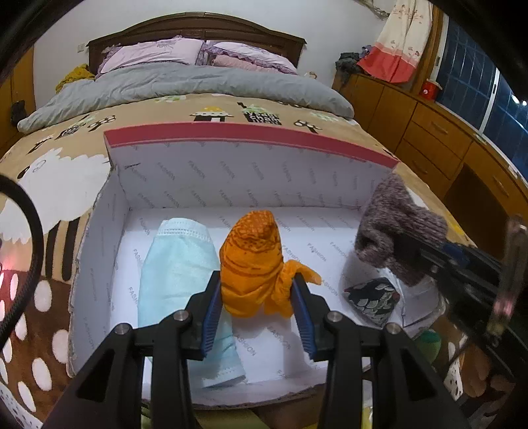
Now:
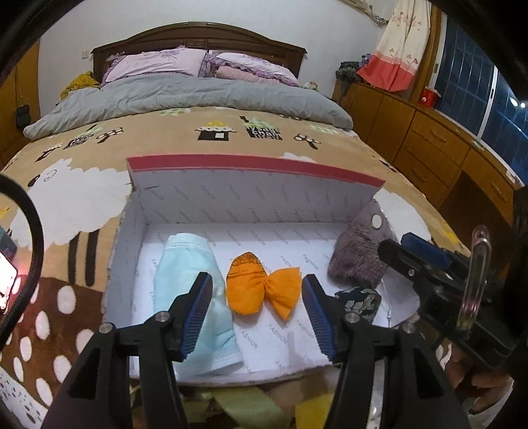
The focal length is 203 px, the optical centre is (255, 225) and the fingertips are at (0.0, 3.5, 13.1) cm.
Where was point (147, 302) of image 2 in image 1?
[127, 300]
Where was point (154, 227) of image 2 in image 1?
[138, 213]
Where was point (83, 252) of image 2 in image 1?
[61, 243]
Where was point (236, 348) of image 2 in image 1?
[236, 358]
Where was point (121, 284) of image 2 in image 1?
[95, 278]
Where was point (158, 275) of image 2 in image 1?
[145, 267]
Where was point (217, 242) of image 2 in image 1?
[209, 229]
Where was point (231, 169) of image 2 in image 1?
[224, 141]
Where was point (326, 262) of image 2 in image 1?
[334, 252]
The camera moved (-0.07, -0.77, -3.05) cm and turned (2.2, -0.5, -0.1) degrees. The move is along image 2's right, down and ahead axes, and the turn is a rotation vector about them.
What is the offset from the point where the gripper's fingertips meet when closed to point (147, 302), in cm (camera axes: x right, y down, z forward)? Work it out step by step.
Match in image 1: (127, 300)
Lens distortion: too large to triangulate
Depth by eye ≈ 15.5 cm
Right of the camera ≈ -9.8 cm
Down from the camera ≈ 7.0 cm
From the fingertips = (right, down, depth) − fingertips = (-9.8, 7.0, 15.5) − (0.0, 3.5, 13.1) = (-9.8, 3.5, 2.4) cm
Between the fingers? no
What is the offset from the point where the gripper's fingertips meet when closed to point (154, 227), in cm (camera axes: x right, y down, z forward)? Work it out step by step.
Match in image 1: (138, 213)
Lens distortion: too large to triangulate
Depth by eye ≈ 20.8 cm
Right of the camera ≈ -11.3 cm
Down from the camera ≈ 0.2 cm
From the fingertips = (right, down, depth) − fingertips = (-11.3, 0.2, 20.8) − (0.0, 3.5, 13.1) = (-11.3, -3.3, 7.7) cm
Between the fingers? no
